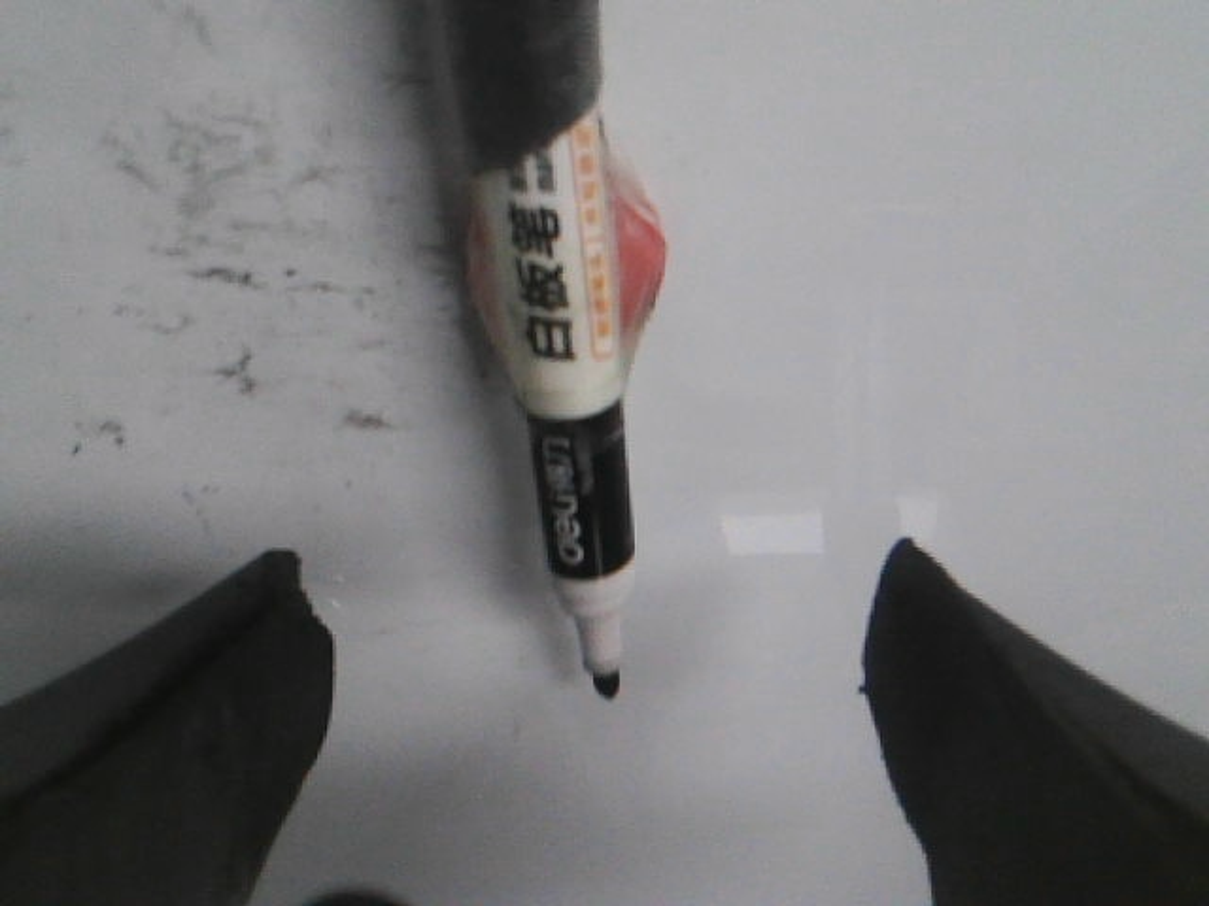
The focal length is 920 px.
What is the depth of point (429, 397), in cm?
15.5
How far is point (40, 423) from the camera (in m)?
0.148
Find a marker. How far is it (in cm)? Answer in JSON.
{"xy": [526, 55], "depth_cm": 10.6}
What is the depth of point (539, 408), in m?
0.128
